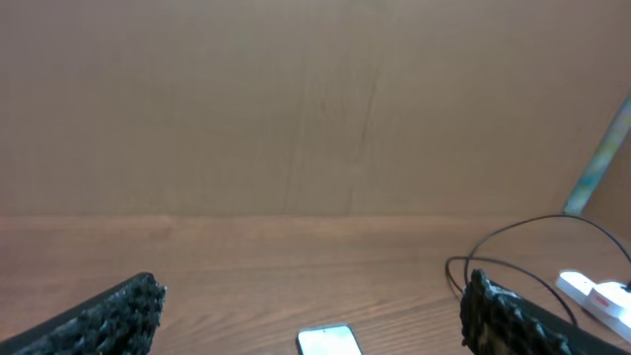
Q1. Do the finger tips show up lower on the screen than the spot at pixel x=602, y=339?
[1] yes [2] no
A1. 2

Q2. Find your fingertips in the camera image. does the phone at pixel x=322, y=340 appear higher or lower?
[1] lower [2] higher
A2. 1

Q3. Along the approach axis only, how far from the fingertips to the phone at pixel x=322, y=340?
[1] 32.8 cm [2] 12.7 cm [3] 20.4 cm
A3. 3

